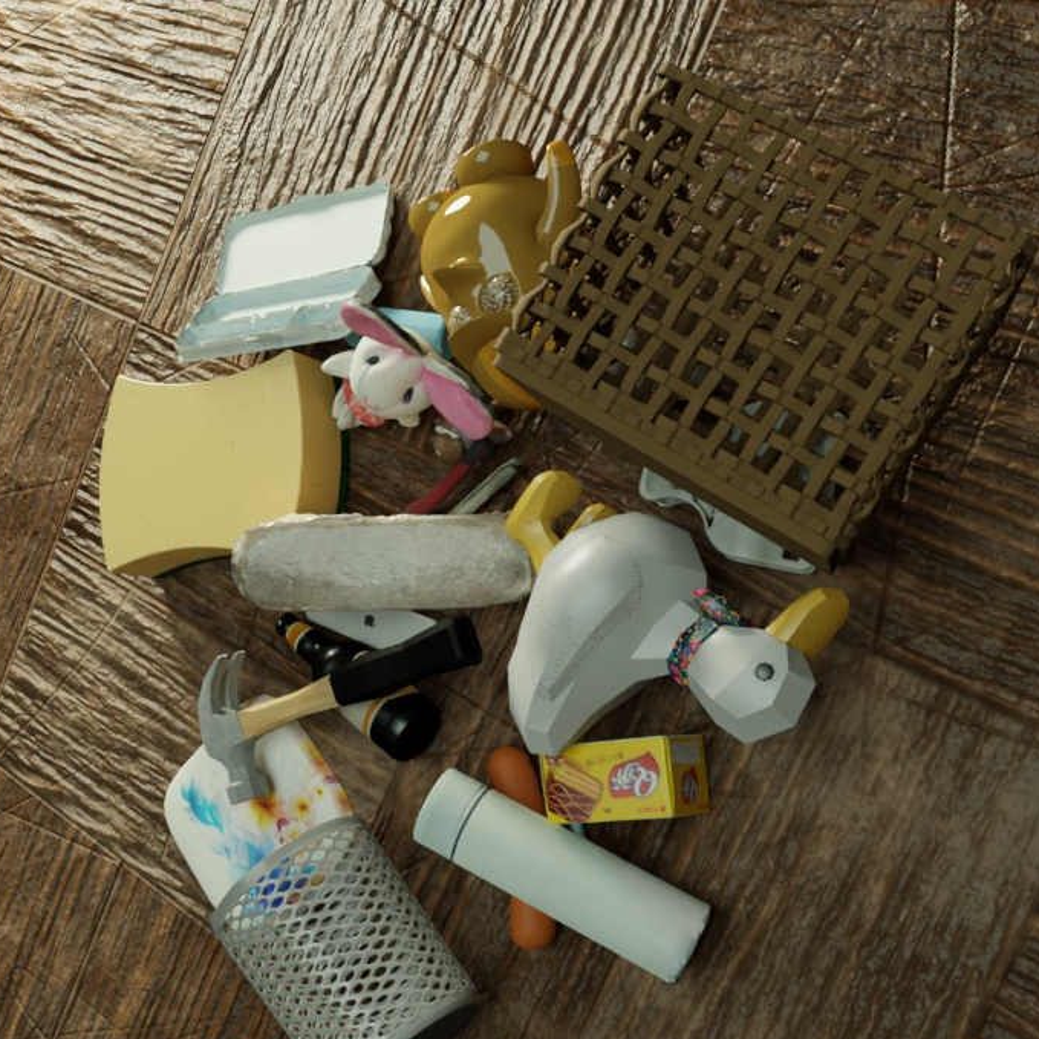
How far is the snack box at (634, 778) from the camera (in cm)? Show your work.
Opposite edges: (542, 787), (707, 772)
Actual size parallel to the image plane ≈ 12.8 cm
Size in the image = √((707 - 542)² + (787 - 772)²) = 166 px
Focal length ≈ 1400 px
Depth = focal length × actual size / size in the image = 1400 × 12.8 / 166 = 108.0 cm
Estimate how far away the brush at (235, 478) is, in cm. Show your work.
Opposite edges: (99, 464), (343, 464)
Actual size parallel to the image plane ≈ 23.5 cm
Size in the image = 343 - 99 = 244 px
Depth = focal length × actual size / size in the image = 1400 × 23.5 / 244 = 134.8 cm
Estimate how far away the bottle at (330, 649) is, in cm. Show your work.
Opposite edges: (280, 616), (429, 747)
Actual size parallel to the image plane ≈ 17.7 cm
Size in the image = √((429 - 280)² + (747 - 616)²) = 198 px
Depth = focal length × actual size / size in the image = 1400 × 17.7 / 198 = 125.2 cm
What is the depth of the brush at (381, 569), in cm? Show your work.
Opposite edges: (231, 562), (532, 562)
Actual size parallel to the image plane ≈ 25.6 cm
Size in the image = 532 - 231 = 301 px
Depth = focal length × actual size / size in the image = 1400 × 25.6 / 301 = 119.1 cm
